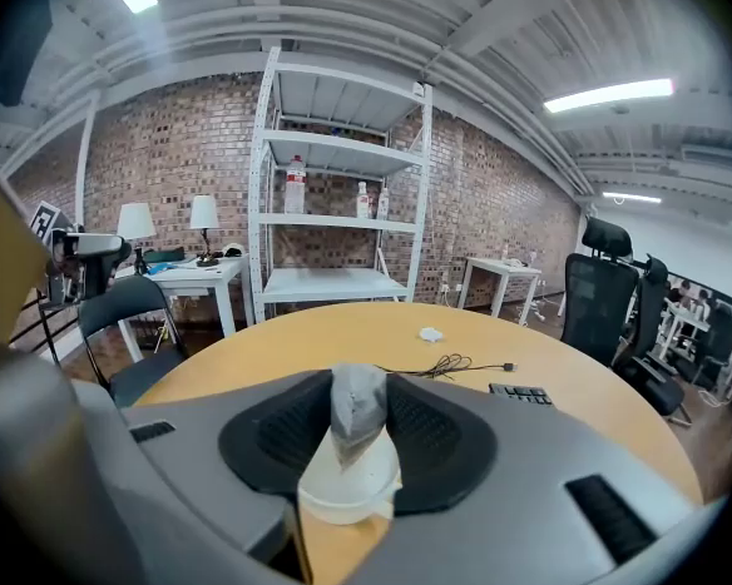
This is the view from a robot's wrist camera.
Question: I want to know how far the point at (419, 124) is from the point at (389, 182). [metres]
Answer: Looks like 0.664 m.

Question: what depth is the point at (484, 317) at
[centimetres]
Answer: Roughly 55.8 cm from the viewpoint.

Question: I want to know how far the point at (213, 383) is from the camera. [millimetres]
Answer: It's 246 mm away.

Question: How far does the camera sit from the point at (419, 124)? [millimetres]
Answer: It's roughly 1345 mm from the lens.

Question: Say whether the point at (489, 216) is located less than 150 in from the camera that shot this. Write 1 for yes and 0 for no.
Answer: 1

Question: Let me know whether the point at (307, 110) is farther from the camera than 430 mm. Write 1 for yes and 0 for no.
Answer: 1

